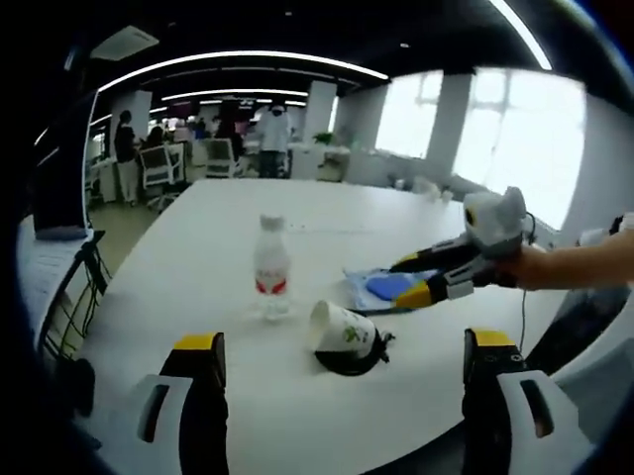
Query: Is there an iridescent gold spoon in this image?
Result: no
Query: Is there a white paper cup in this image?
Result: yes
Query: Let me know the depth of the wide white desk at pixel (327, 213). Report lengths in metres. Digits only. If it isn't there, say "null".
Result: 0.75
